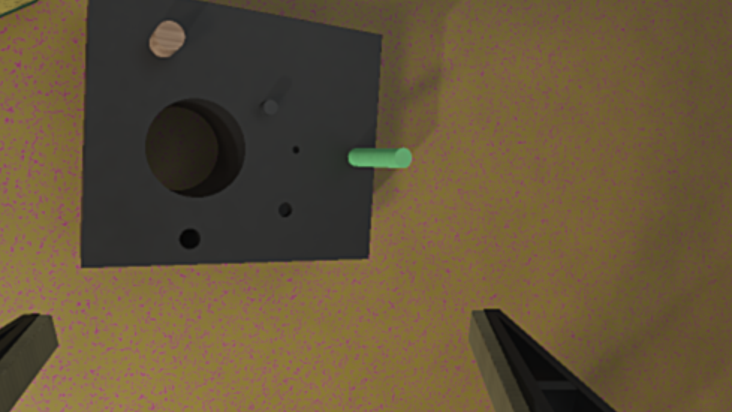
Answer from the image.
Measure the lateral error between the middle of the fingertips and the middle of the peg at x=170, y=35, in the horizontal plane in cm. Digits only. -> 9
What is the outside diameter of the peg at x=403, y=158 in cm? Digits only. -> 1
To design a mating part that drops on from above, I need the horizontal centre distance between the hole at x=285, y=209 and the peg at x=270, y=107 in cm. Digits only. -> 6
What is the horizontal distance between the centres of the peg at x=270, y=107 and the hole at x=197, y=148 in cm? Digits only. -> 4
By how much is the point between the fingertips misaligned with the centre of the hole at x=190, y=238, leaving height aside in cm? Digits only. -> 2
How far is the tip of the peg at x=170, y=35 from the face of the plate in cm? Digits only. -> 2
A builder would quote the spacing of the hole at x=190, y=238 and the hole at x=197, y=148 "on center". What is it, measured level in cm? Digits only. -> 5
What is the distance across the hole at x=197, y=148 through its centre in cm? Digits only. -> 5
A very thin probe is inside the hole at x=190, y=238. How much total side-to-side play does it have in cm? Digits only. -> 1
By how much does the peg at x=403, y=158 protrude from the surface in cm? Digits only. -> 5
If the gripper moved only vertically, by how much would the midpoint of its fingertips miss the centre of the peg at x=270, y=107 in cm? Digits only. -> 8
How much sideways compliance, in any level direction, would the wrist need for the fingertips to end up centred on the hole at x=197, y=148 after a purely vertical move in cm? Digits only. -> 4
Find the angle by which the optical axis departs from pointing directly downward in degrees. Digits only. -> 30
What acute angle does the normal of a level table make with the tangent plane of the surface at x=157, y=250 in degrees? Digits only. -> 90
